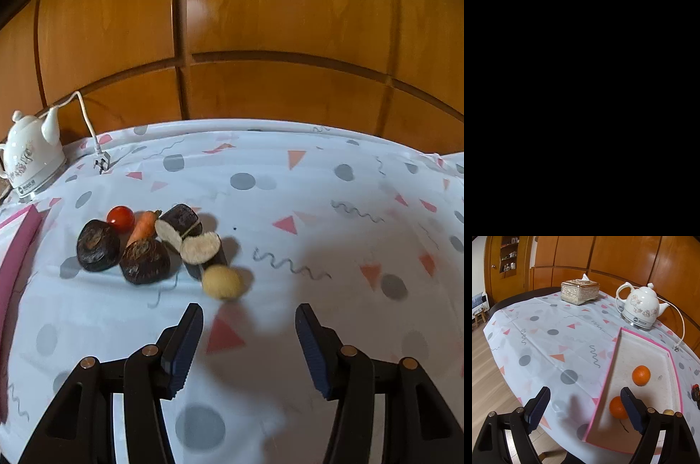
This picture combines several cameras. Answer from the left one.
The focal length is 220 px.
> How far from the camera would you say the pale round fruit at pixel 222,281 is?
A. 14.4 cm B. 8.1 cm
A. 14.4 cm
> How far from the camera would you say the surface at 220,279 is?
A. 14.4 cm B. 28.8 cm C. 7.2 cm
A. 14.4 cm
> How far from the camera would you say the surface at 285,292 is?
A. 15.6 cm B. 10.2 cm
A. 15.6 cm
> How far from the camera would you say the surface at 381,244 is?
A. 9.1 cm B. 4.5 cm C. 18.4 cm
C. 18.4 cm
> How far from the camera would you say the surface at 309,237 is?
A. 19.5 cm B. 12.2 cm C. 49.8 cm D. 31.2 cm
A. 19.5 cm
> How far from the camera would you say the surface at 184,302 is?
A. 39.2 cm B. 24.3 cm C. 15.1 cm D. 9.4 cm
C. 15.1 cm
